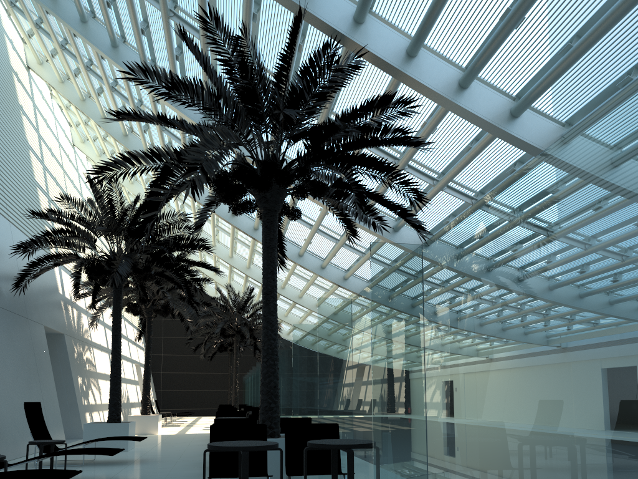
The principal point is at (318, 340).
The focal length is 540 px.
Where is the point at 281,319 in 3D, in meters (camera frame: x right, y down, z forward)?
(-2.21, -1.29, 32.37)

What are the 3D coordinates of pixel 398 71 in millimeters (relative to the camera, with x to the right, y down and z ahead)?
(1242, -4204, 8490)

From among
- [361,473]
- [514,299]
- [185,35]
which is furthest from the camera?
[185,35]

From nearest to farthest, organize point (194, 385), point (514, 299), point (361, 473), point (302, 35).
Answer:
point (514, 299)
point (361, 473)
point (302, 35)
point (194, 385)

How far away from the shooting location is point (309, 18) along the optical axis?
8.40 metres

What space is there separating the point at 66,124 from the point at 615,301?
90.1ft

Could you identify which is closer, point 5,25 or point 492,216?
point 492,216

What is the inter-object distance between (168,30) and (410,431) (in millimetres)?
10727

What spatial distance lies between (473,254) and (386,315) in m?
1.15

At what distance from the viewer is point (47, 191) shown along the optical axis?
1851cm

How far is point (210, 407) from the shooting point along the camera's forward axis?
3751cm

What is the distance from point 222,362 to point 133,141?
20.2m

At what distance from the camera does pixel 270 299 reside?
824 cm

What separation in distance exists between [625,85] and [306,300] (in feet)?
64.5

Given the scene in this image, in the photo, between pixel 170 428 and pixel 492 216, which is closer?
pixel 492 216

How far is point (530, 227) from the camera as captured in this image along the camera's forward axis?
333 cm

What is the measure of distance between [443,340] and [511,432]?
1272mm

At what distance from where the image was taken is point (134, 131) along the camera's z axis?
19.9 meters

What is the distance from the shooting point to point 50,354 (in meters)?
16.6

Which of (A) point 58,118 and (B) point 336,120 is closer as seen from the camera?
(B) point 336,120

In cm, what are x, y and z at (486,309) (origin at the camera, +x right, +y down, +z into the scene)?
(119, -22, 386)

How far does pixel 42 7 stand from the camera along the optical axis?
14939 millimetres

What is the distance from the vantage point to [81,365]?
1813cm
